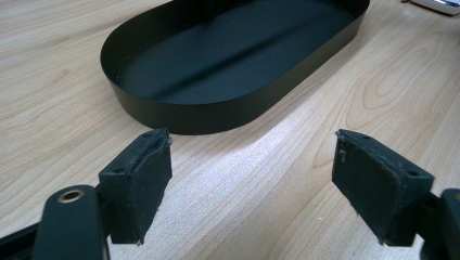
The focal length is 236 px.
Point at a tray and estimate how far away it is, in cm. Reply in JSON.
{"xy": [179, 116], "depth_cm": 15.4}
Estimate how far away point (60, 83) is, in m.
0.206
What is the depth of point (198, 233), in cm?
12.5
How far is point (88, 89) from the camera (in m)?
0.201
